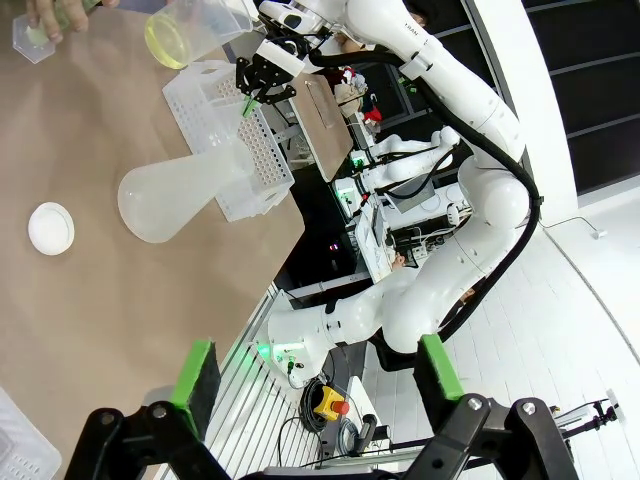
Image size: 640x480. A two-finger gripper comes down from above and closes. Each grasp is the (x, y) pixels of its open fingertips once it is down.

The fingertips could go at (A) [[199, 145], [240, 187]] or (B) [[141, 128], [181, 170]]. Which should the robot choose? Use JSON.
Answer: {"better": "A", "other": "finger_hits_object"}

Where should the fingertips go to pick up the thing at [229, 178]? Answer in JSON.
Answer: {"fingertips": [[207, 134], [236, 199]]}

